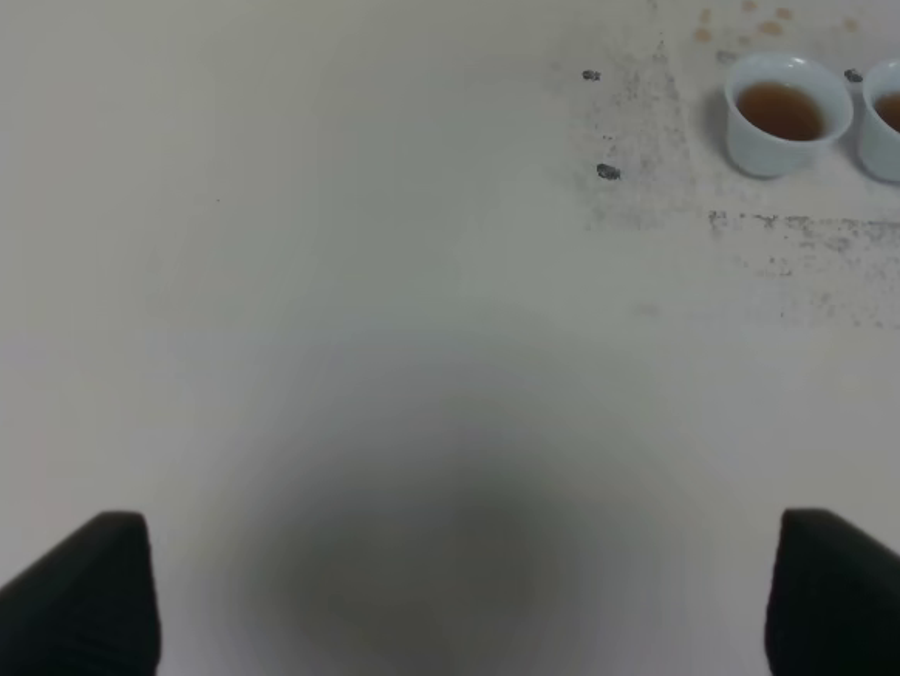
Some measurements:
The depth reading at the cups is 47.9 centimeters.
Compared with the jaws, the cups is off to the right.
